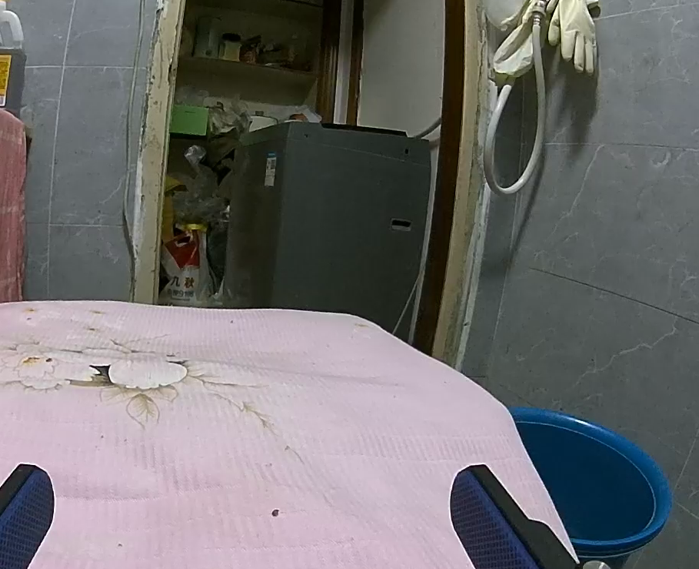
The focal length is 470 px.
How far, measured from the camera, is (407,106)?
1667mm

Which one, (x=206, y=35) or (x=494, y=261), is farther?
(x=206, y=35)

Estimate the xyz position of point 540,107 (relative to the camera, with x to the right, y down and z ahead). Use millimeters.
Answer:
(445, -399, 956)

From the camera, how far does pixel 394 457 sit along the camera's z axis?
24.4 centimetres

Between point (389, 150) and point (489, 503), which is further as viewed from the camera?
point (389, 150)

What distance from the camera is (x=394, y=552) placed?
0.548 feet

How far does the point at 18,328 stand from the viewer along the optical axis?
0.33 metres

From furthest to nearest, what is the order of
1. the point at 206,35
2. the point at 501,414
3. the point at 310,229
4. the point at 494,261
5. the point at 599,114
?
the point at 206,35 > the point at 310,229 > the point at 494,261 > the point at 599,114 > the point at 501,414

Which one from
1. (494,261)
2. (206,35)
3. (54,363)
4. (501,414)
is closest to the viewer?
(54,363)

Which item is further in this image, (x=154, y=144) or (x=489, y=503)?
(x=154, y=144)

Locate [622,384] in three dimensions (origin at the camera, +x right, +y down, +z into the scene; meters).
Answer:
(0.552, 0.174, 0.809)

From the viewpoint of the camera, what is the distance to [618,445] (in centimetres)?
49.8

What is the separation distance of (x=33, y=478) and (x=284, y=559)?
0.339 ft

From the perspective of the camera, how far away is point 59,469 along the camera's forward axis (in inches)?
6.73

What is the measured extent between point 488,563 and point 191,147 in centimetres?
189.3

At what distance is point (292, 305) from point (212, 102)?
1.19m

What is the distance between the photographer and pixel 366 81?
1.97 metres

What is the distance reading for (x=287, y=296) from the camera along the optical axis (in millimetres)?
1322

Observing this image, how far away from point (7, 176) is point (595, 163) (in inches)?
42.48

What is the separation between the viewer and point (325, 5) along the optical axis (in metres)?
2.05

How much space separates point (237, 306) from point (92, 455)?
142.6cm

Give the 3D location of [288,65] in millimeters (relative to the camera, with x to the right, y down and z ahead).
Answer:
(-246, -1062, 2099)

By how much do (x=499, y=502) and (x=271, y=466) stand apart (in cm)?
14.0
